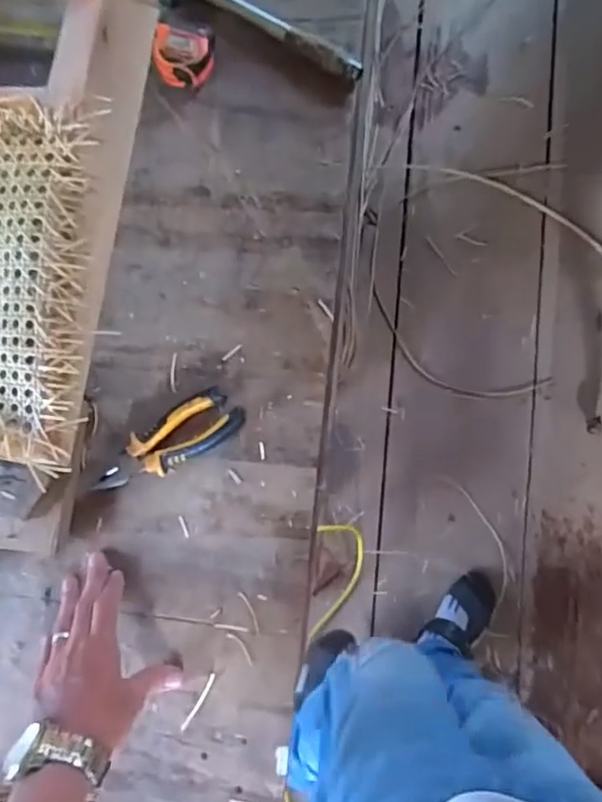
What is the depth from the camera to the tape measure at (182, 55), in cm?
59.7
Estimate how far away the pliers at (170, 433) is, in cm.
57.6
